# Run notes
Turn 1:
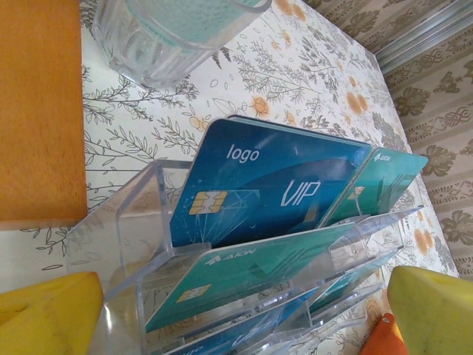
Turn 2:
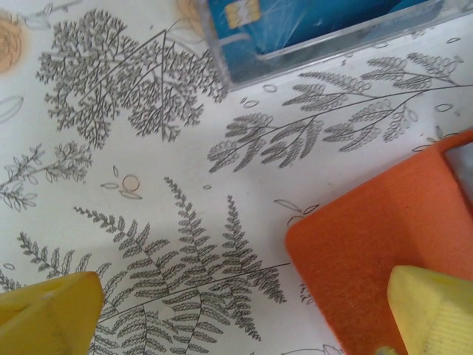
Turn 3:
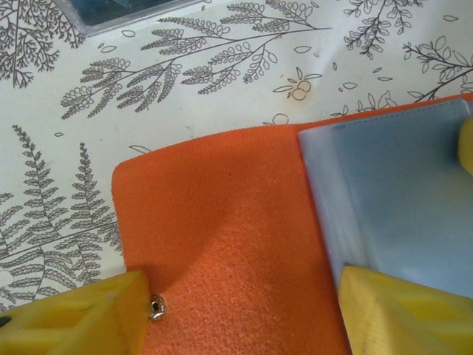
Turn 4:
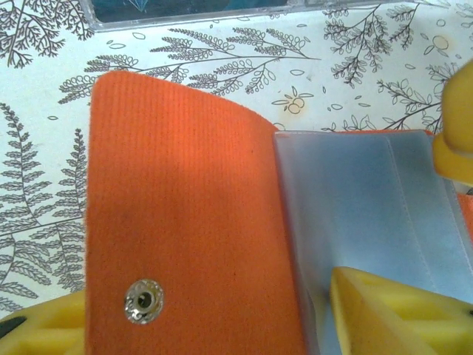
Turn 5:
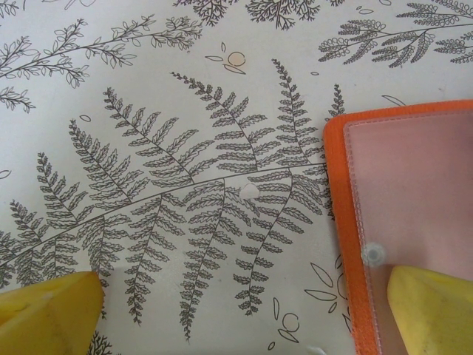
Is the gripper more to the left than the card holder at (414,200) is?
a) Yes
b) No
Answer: a) Yes
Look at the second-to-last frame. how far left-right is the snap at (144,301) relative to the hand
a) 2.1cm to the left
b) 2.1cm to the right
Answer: a) 2.1cm to the left
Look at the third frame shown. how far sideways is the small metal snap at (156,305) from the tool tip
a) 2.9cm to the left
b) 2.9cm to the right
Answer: a) 2.9cm to the left
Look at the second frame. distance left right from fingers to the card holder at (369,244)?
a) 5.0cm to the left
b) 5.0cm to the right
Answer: b) 5.0cm to the right
